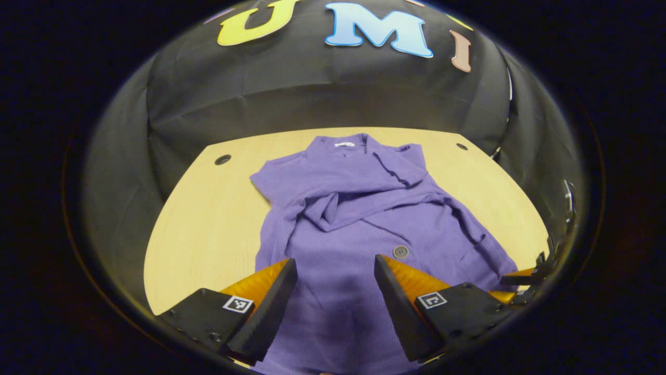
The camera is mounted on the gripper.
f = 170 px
### Depth-wise, the spot at (418,186) or the purple garment @ (359,218): which comes first?
the purple garment @ (359,218)

### Work out which of the spot at (260,267) and the spot at (232,296) is closer to the camera.
the spot at (232,296)

### Is the spot at (208,185) nearer to the camera than the spot at (381,233), or the other way round?
the spot at (381,233)

